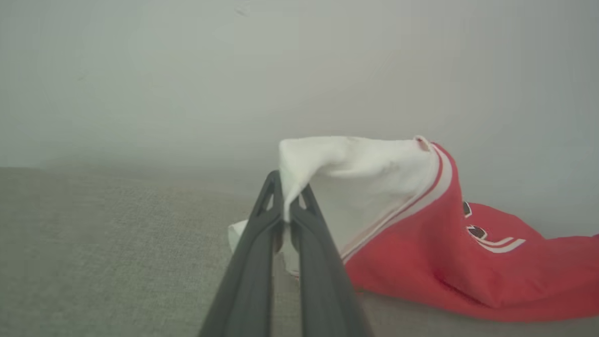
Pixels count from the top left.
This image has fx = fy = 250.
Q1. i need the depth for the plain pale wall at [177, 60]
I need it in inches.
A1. 13.2in, roughly.

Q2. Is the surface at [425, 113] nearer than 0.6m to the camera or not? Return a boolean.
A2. True

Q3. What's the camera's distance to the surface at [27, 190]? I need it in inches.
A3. Somewhere near 8.9in.

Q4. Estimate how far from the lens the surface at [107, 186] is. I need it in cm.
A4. About 25.6cm from the camera.

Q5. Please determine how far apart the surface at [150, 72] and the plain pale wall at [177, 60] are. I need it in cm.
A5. It comes to 4.7cm.

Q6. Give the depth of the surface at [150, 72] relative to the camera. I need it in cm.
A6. It's roughly 34.4cm from the lens.

